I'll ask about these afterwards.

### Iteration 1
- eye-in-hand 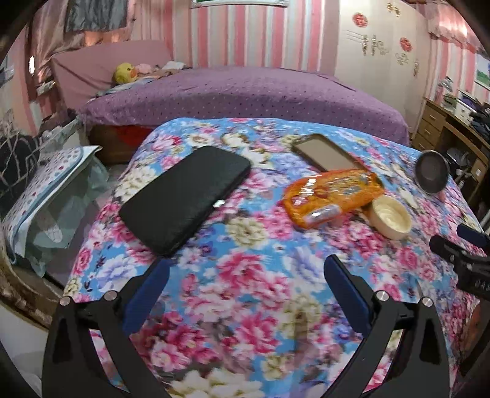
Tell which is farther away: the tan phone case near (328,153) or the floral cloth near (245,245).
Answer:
The tan phone case is further away.

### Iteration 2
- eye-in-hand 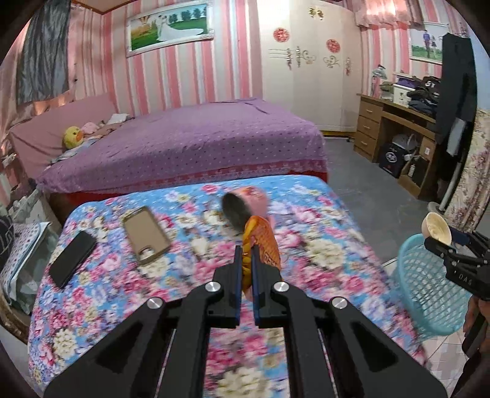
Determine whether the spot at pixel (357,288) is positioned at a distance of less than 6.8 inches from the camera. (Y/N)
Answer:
N.

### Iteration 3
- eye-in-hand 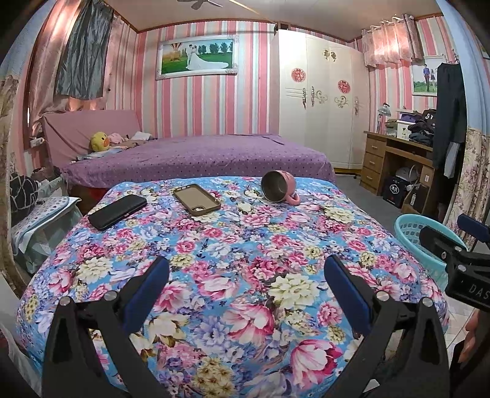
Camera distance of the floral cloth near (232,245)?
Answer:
Roughly 12.0 inches.
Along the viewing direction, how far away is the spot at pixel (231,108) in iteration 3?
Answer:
Its depth is about 109.5 inches.

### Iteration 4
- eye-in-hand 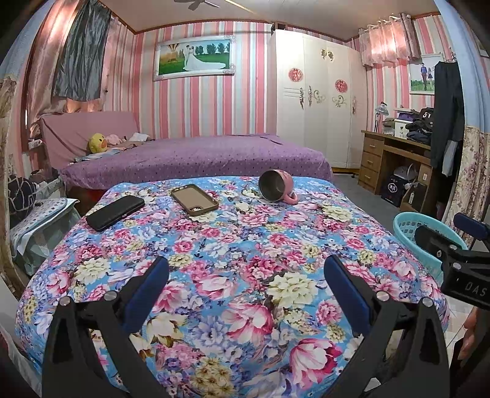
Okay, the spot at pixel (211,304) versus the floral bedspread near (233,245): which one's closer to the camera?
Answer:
The spot at pixel (211,304) is closest.
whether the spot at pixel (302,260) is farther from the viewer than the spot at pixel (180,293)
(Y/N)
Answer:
Y.
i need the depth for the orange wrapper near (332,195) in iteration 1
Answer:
7.5 inches.
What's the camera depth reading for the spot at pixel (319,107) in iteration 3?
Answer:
90.4 inches from the camera.
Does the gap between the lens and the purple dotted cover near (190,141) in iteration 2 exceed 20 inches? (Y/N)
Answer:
Y.
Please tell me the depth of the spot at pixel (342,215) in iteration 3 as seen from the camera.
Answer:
I'd estimate 15.1 inches.
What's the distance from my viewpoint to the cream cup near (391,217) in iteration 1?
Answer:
I'd estimate 7.1 inches.
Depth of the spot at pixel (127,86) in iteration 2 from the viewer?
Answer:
Somewhere near 81.8 inches.
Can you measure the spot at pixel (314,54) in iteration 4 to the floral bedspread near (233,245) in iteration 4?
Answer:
About 116.2 inches apart.
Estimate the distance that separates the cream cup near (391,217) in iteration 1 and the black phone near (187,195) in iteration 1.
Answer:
approx 9.3 inches
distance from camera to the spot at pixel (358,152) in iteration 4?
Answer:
Approximately 102.6 inches.
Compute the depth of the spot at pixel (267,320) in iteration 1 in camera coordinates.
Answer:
4.5 inches.
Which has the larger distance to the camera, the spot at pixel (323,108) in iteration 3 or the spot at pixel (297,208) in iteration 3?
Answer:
The spot at pixel (323,108) in iteration 3 is further away.
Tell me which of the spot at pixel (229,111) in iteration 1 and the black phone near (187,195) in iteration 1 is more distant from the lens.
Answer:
It would be the spot at pixel (229,111) in iteration 1.
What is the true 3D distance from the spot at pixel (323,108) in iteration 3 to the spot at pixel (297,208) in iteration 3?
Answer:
Best guess: 98.8 inches.
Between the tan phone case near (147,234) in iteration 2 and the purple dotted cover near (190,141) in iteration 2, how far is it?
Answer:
Roughly 28.1 inches.
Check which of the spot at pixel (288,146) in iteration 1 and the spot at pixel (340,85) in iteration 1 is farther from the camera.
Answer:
The spot at pixel (340,85) in iteration 1 is the more distant one.
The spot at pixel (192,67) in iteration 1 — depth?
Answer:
Approximately 86.6 inches.
